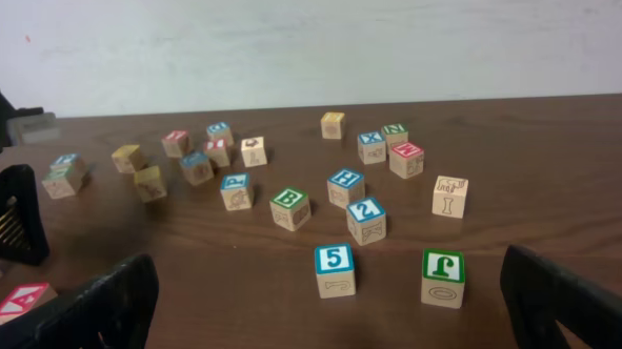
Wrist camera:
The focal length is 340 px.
After trading the spots of the small cube seen at (449, 190) and the blue-edged cube seen at (347, 181), which way would the small cube seen at (449, 190) have moved in the picture, right or left?

left

If a hook dragged the block seen at (443, 269) horizontally until it lined up with the picture's centre, would it move right or left?

left

If a sideways scanning beam hits the block seen at (443, 269) after the blue-edged cube seen at (347, 181), is it travelling toward the right or left?

right

Sliding the small cube seen at (449, 190) straight sideways out of the frame, which way is the longer trip, right or left?

left

In pixel coordinates with the origin at the top-left and y increasing downward, which has the larger y value: the block seen at (443, 269) or the small cube seen at (449, 190)?

the block

